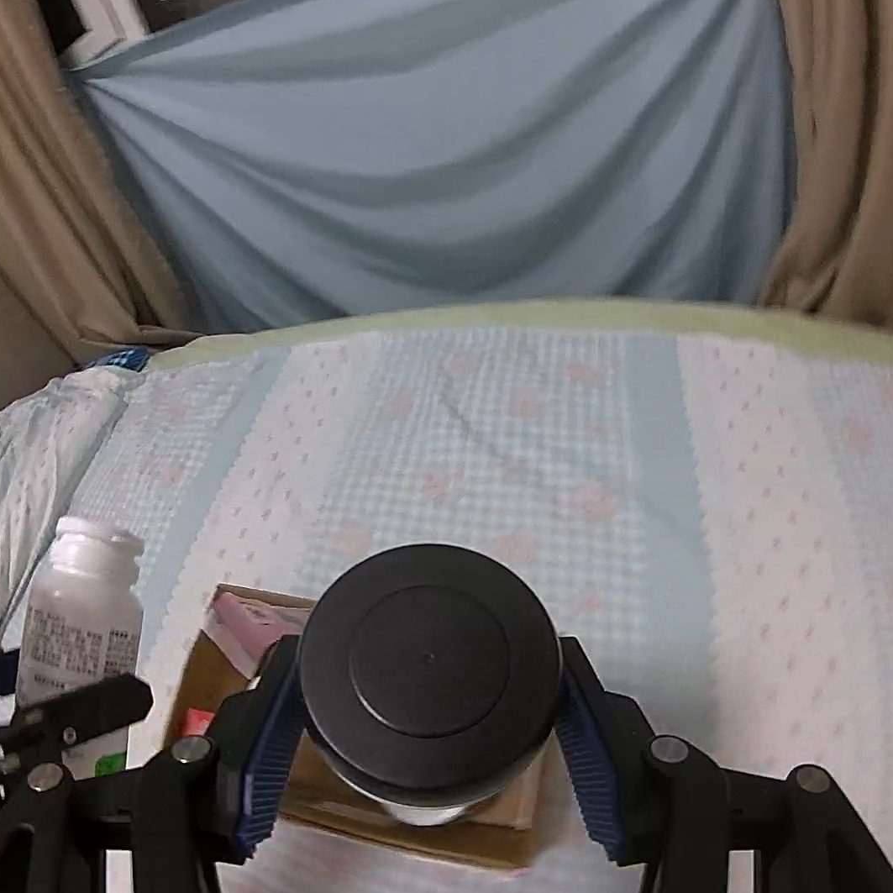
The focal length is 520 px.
Operator: Does the white pill bottle located at (71, 635) fail to be nearer the lens than the black round lid? Format: JSON
Robot: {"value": "yes"}
Operator: Tap the white pill bottle located at (71, 635) on its side nearest the black round lid. Does it scoot right or left as the camera sees it? Format: JSON
Robot: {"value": "left"}
Operator: If the camera may only move in a straight line, which of the white pill bottle located at (71, 635) or the black round lid is the longer trip to bump? Format: JSON
Robot: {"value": "the white pill bottle"}
Operator: Sweeping across the picture rightward, which of the white pill bottle located at (71, 635) or the black round lid gets touched first? Format: JSON
Robot: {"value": "the white pill bottle"}
